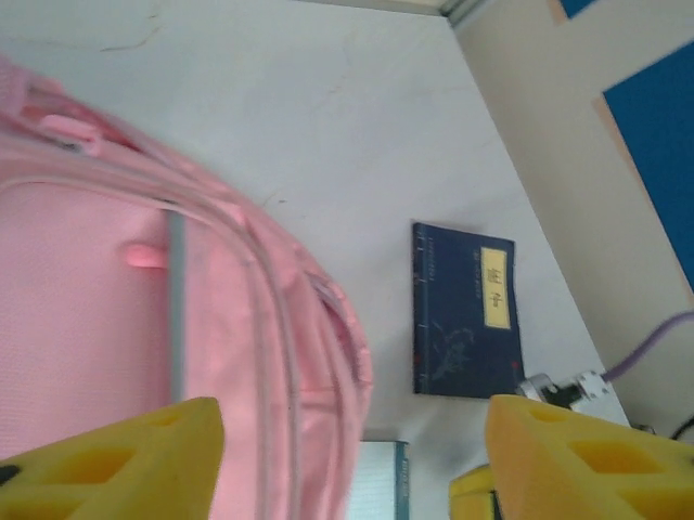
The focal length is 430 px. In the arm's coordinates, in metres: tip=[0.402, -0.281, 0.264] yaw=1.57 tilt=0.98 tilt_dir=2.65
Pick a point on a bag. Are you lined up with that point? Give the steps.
Bag: pixel (153, 287)
Going straight down, the gripper lands at: (142, 423)
Gap right in the picture ≈ -0.017 m (measured parallel to the ground, though from here the point appears right of the landing spot)
Gap up in the picture ≈ 0.076 m
Picture right, in the arm's axes = (cos(yaw), sin(yaw)) = (cos(1.57), sin(1.57)) = (0.001, 1.000)
Picture up, in the arm's axes = (-sin(yaw), cos(yaw)) = (-1.000, 0.001)
Move = gap right × picture right + gap up × picture up = -0.017 × (0.001, 1.000) + 0.076 × (-1.000, 0.001) = (-0.076, -0.017) m
Target = tip + move = (0.402, -0.281) + (-0.076, -0.017) = (0.326, -0.298) m
Length of the move = √((-0.076)² + (-0.017)²) = 0.078 m
Lined up (within 0.02 m)? 0.078 ≥ 0.02, so no
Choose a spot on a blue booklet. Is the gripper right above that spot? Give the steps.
Blue booklet: pixel (468, 356)
Going straight down, the gripper lands at: (142, 423)
Gap right in the picture ≈ 0.304 m
Gap up in the picture ≈ 0.064 m
Picture right, in the arm's axes = (cos(yaw), sin(yaw)) = (cos(1.57), sin(1.57)) = (0.001, 1.000)
Picture up, in the arm's axes = (-sin(yaw), cos(yaw)) = (-1.000, 0.001)
Move = gap right × picture right + gap up × picture up = 0.304 × (0.001, 1.000) + 0.064 × (-1.000, 0.001) = (-0.064, 0.304) m
Target = tip + move = (0.402, -0.281) + (-0.064, 0.304) = (0.338, 0.023) m
Length of the move = √((-0.064)² + 0.304²) = 0.311 m
Lined up (within 0.02 m)? 0.311 ≥ 0.02, so no
